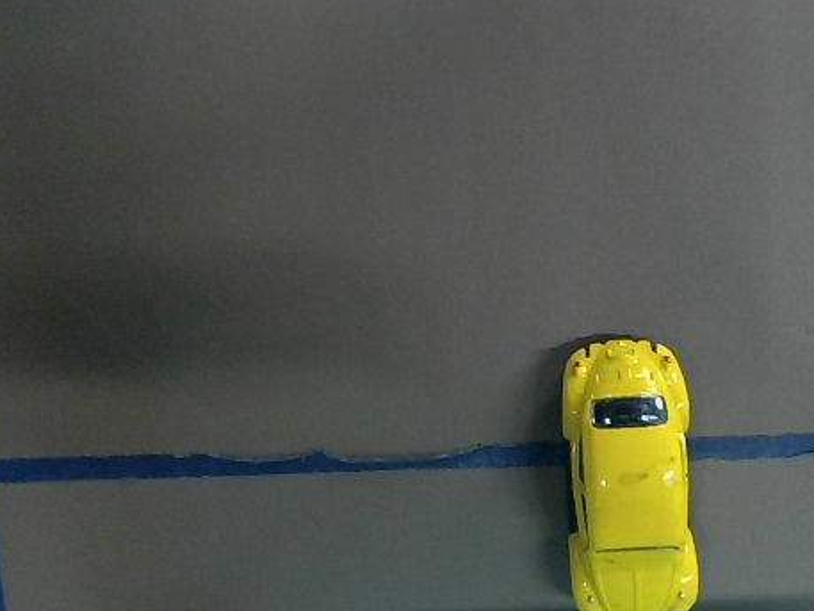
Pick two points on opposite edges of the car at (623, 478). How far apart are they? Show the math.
Physical span ≈ 4.5 cm
Opposite edges: (570, 482), (687, 475)
Span in the image = sqrt((687 - 570)^2 + (482 - 475)^2) = 117 px
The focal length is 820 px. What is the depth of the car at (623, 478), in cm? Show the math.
Distance from the camera = focal length * physical span / span in the image = 820 * 4.5 / 117 = 31.5 cm
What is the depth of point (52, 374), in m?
0.348
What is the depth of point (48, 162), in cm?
33.9
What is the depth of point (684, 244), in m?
0.339
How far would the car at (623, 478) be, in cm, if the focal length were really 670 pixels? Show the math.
Distance from the camera = focal length * physical span / span in the image = 670 * 4.5 / 117 = 25.8 cm
